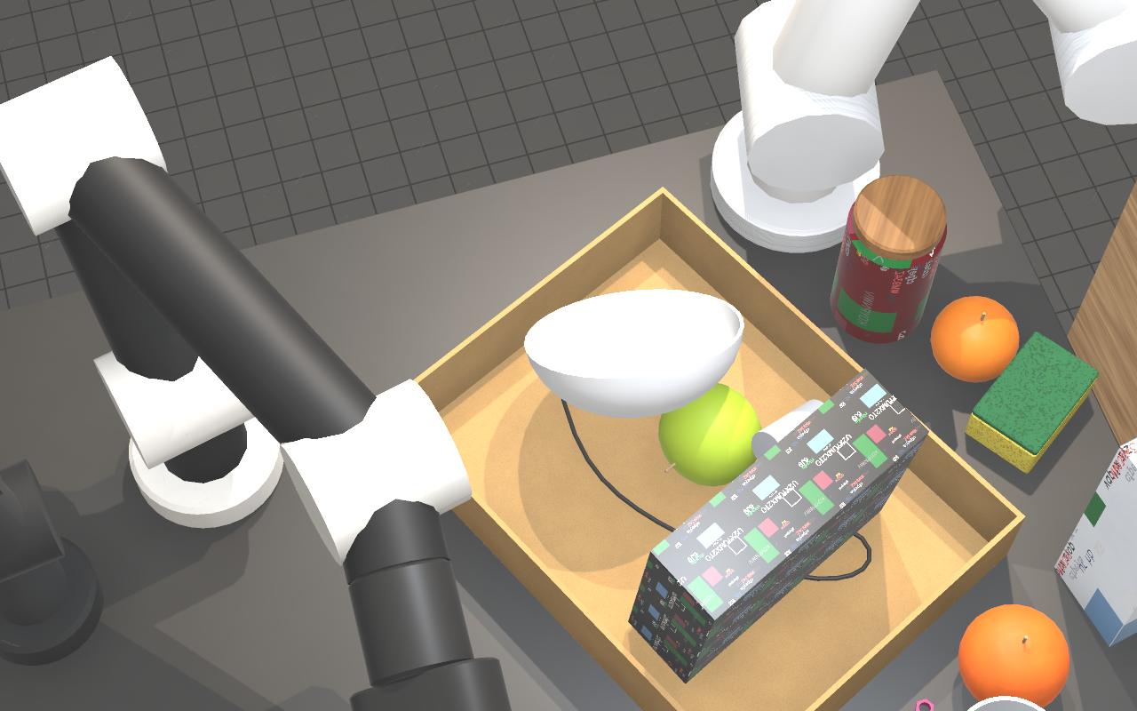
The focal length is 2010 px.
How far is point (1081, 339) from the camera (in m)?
2.401
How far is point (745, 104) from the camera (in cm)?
161.2
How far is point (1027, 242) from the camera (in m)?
2.725
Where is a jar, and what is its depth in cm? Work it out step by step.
Position in the image: (888, 259)
Edges: (841, 248), (936, 269)
Apparent size = √((936 - 841)² + (269 - 248)²) = 97 px
True size ≈ 7.5 cm
Distance = focal length × true size / apparent size = 2010 × 7.5 / 97 = 155.4 cm
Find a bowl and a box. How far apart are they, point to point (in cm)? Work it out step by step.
Bowl: pixel (635, 348), depth ≈ 162.0 cm
Box: pixel (774, 524), depth ≈ 140.4 cm
Difference across the image ≈ 15.3 cm
Depth difference = 162.0 - 140.4 = 21.6 cm
Straight-line distance = √(difference across the image² + depth difference²) = √(15.3² + 21.6²) = 26.5 cm
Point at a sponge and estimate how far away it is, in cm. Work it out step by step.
Position in the image: (1031, 402)
Edges: (992, 451), (1069, 352)
Apparent size = √((1069 - 992)² + (451 - 352)²) = 125 px
True size ≈ 10.2 cm
Distance = focal length × true size / apparent size = 2010 × 10.2 / 125 = 164.0 cm
